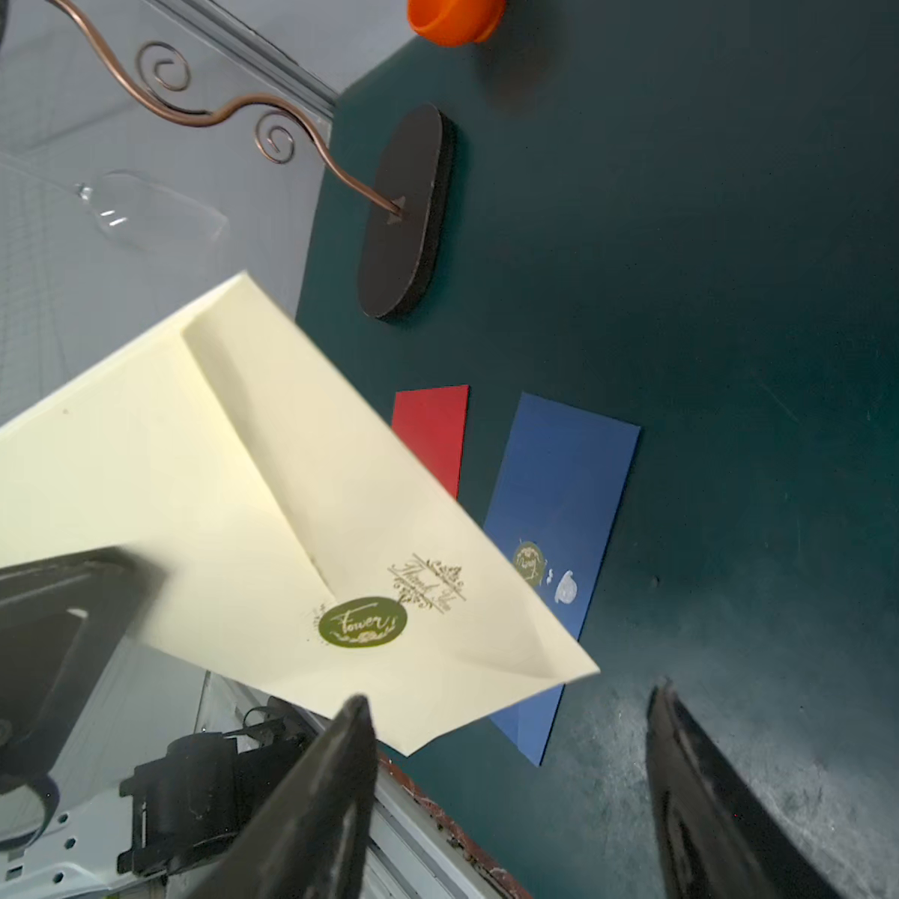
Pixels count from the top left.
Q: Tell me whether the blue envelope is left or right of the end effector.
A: Right
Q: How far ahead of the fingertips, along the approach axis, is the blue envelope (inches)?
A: Approximately 10.1 inches
